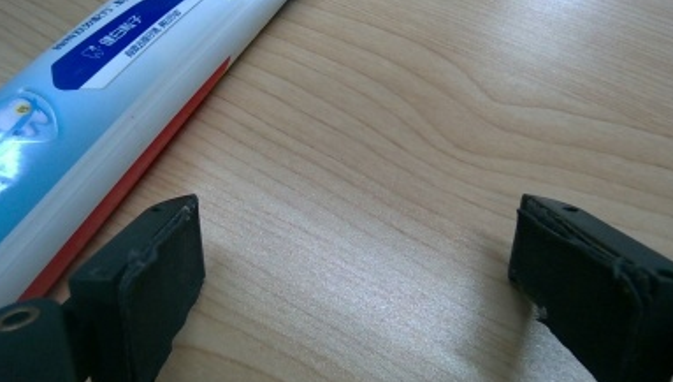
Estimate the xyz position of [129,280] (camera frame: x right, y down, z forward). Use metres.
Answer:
(-0.032, 0.014, 0.057)

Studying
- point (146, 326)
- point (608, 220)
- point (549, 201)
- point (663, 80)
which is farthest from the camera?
point (663, 80)

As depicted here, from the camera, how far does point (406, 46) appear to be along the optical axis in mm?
145

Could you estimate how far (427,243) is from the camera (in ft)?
0.356

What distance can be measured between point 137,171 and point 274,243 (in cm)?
4.5

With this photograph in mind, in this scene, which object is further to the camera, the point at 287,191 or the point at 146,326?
the point at 287,191

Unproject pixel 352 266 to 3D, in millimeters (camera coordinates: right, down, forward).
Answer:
(4, 21, 105)

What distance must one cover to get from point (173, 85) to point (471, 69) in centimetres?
10.2

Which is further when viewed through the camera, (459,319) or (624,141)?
(624,141)

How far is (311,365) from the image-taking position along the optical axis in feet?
0.306

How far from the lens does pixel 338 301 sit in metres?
0.101

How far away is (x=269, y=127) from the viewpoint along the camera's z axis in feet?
0.414

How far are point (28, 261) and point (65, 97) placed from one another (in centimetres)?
3.9

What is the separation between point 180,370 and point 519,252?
0.280 feet

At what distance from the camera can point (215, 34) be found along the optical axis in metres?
0.118

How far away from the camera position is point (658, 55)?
0.145m

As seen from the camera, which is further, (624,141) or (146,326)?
(624,141)

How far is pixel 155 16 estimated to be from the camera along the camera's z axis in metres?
0.109

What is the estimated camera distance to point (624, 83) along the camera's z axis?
0.454 ft

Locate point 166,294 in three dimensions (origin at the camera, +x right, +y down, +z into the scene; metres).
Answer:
(-0.032, 0.019, 0.069)

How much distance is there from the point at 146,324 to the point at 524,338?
0.088 metres

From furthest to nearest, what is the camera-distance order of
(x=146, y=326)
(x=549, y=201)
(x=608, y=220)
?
(x=608, y=220) > (x=549, y=201) > (x=146, y=326)

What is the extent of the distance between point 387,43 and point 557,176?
2.99 inches
